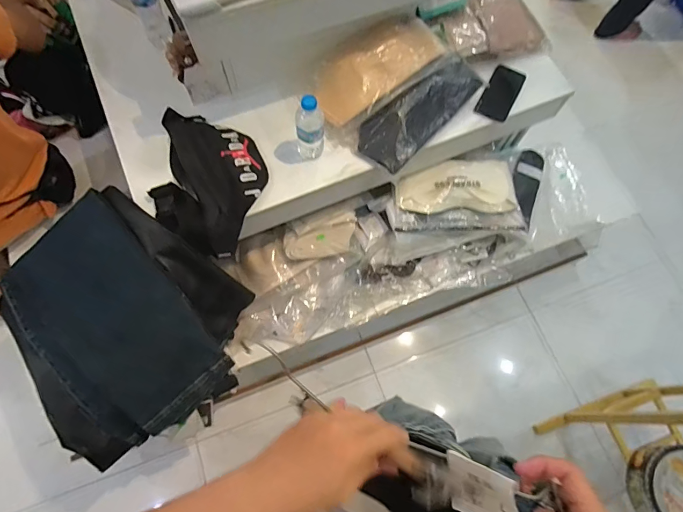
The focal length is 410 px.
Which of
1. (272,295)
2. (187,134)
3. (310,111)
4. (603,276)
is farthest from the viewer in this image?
(603,276)

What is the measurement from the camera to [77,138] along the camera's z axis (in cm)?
124.2

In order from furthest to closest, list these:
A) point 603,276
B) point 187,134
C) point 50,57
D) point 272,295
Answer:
point 603,276 → point 50,57 → point 272,295 → point 187,134

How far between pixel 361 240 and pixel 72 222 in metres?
0.652

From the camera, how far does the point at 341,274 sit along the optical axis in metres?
1.103

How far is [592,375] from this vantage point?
133.6cm

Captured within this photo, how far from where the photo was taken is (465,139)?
40.09 inches

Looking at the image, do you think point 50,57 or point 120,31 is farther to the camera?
point 50,57

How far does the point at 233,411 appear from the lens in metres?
1.296

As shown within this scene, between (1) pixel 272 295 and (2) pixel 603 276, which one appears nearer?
(1) pixel 272 295

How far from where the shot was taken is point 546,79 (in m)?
1.037

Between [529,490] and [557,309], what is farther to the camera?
[557,309]

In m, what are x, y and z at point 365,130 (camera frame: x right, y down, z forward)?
(0.055, -0.284, 0.934)

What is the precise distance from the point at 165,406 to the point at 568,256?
127.9 cm

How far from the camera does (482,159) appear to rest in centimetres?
114.1

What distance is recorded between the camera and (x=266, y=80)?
964 mm

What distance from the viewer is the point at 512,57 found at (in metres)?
1.035

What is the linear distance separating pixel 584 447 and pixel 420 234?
89.2 cm

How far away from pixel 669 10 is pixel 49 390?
2.619 metres

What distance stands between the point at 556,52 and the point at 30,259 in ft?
6.846

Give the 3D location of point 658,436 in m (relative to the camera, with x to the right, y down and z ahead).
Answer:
(0.921, 0.523, 1.202)

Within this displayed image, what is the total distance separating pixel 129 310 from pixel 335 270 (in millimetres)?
499

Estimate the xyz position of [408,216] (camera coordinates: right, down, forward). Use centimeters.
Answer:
(17.1, -10.0, 104.9)
